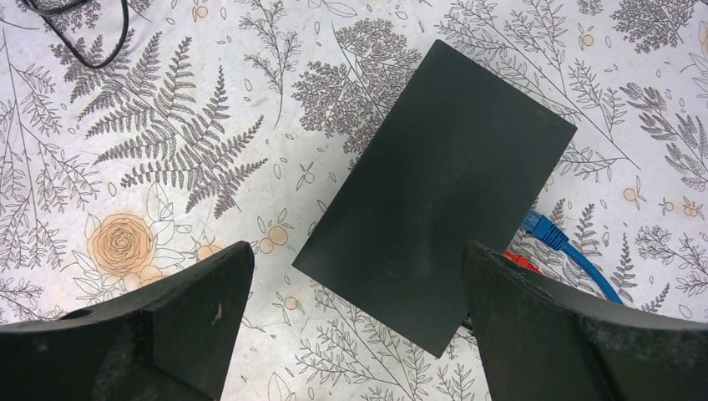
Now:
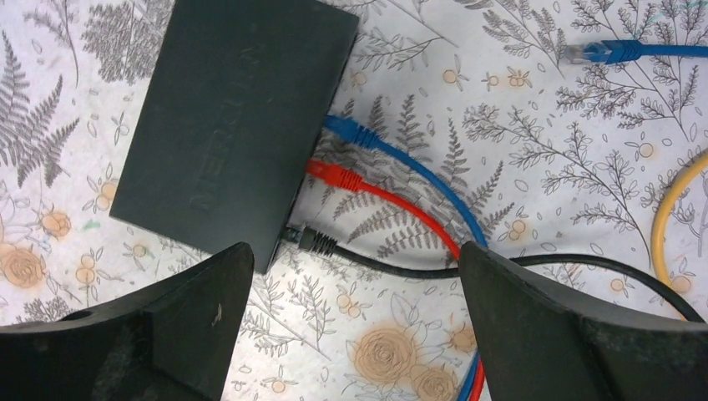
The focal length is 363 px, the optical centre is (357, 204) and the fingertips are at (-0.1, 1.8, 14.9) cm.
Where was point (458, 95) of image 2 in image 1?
[635, 213]
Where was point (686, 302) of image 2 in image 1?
out of view
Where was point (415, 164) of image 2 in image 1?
[592, 270]
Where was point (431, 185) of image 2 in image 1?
[600, 293]
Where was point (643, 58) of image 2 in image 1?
out of view
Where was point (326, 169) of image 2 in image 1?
[515, 259]
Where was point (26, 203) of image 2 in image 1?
[187, 229]
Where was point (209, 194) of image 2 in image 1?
[401, 263]
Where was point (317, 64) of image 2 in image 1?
[532, 162]
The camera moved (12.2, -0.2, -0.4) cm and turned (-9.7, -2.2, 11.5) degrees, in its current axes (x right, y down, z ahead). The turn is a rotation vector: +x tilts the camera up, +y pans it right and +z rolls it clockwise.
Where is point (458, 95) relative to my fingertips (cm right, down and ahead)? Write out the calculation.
Same point in image 1: (635, 213)
Lens distortion: small
With the camera's turn undone = (635, 213) rotated by (9.7, 2.2, -11.5) degrees = (654, 90)
Disparity in x = 654 - 458 = 196 px
Pixels from centre = 654 - 357 = 297 px
Depth = (focal length · move right - pixels from centre · move ahead) / disparity = (363 · 12.2 - 297 · (-0.4)) / 196 = (4428.6 - (-118.8)) / 196 = 4547.4 / 196 = 23.2 cm
Right of the camera = (x - centre x) · depth / focal length = (458 - 357) · 23.2 / 363 = 6.5 cm
Down from the camera = (y - centre y) · depth / focal length = (95 - 204) · 23.2 / 363 = -7.0 cm
From the fingertips = (right, down, depth) - fingertips = (6.5, -7.0, 23.2) - (-0.1, 1.8, 14.9) = (6.6, -8.8, 8.3) cm
Between the fingers? no
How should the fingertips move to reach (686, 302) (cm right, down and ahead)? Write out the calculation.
Same point in image 1: out of view, so can't triangulate
Estimated depth ≈ 22.3 cm
Right of the camera ≈ 20.6 cm
Down from the camera ≈ 6.1 cm
From the fingertips = (right, down, depth) - fingertips = (20.6, 6.1, 22.3) - (-0.1, 1.8, 14.9) = (20.7, 4.3, 7.4) cm
Between the fingers? no
